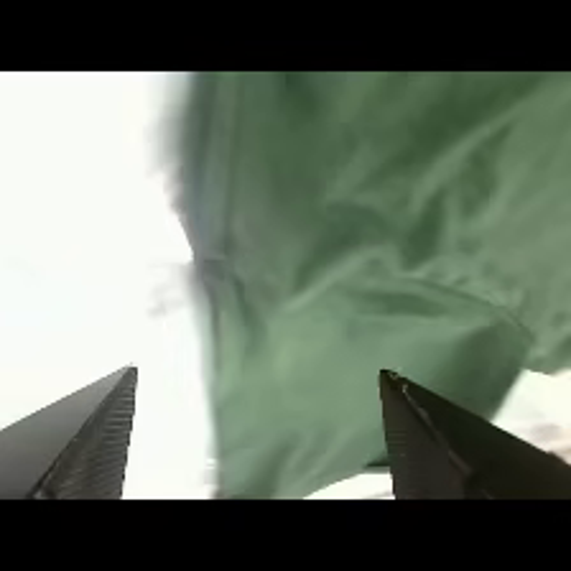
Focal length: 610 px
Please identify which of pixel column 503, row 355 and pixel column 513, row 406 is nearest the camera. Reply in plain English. Pixel column 503, row 355.
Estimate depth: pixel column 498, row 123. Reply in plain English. Maybe 7.8 inches.
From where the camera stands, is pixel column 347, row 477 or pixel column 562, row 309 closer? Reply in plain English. The nearer one is pixel column 562, row 309.
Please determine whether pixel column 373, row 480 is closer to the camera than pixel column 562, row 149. no
